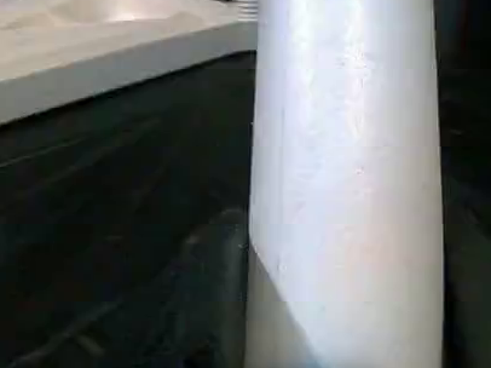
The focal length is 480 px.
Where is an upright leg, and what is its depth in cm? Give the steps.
Position in the image: (347, 161)
Endpoints: (252, 185), (440, 185)
Size in the image = 440 - 252 = 188 px
Real size: about 3.7 cm
Depth = focal length * real size / size in the image = 480 * 3.7 / 188 = 9.4 cm
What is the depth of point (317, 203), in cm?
8.6
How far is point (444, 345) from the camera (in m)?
0.087
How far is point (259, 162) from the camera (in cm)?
9.6
